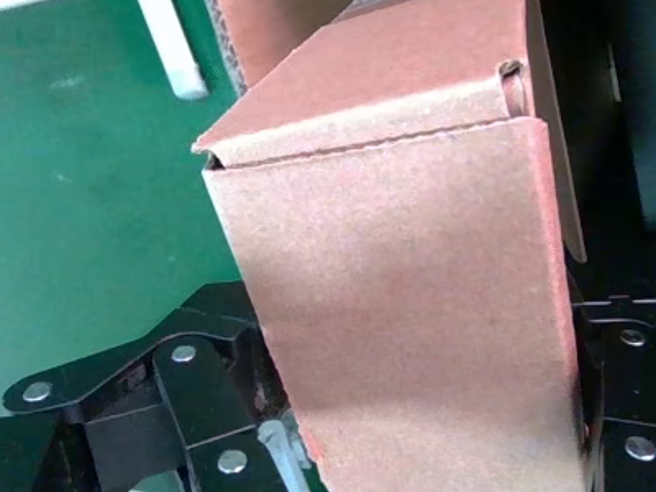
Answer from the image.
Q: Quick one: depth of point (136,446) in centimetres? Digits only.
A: 12.0
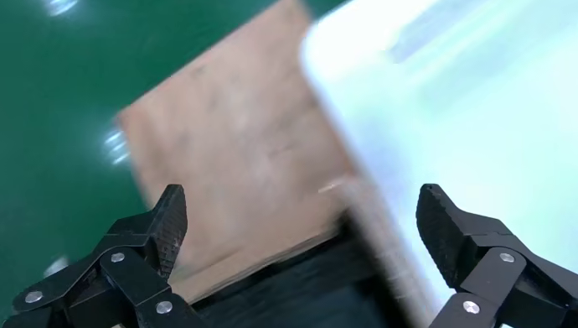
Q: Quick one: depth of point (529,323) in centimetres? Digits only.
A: 10.3
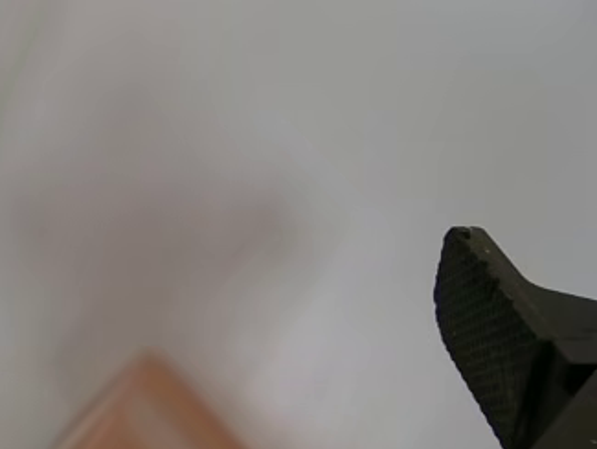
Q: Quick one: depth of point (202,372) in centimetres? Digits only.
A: 37.0
